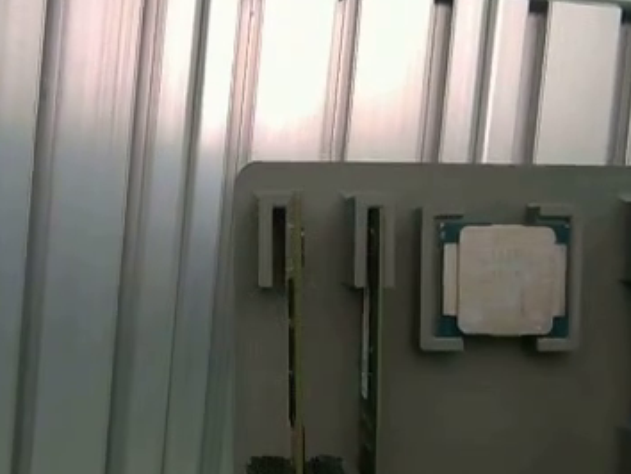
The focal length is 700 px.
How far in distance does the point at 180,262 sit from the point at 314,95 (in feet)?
0.290

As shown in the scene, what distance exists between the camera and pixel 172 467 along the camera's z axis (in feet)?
0.937

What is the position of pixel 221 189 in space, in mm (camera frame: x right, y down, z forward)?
(-39, -19, 289)

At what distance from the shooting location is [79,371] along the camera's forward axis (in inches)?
11.09

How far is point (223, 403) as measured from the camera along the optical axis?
0.944 ft

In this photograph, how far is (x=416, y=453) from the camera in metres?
0.286

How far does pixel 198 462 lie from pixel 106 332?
6.7 cm

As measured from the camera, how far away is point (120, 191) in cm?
28.5

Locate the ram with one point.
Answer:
(298, 328)

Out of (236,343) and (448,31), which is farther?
(448,31)

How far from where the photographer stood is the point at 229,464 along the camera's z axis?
0.287m

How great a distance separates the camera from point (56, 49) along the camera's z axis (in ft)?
0.935

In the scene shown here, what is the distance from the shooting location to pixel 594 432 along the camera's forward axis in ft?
0.966

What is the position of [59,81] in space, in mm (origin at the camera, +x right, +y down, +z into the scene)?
(-105, -64, 283)

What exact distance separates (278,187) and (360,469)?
117mm

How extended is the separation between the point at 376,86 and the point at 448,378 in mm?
123

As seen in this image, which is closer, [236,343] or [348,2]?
[236,343]
